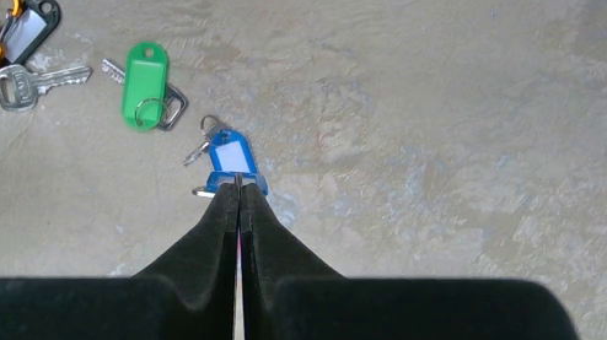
[INFO] object width the green-tagged key: 2.2 cm.
[INFO] est. length of the green-tagged key: 4.9 cm.
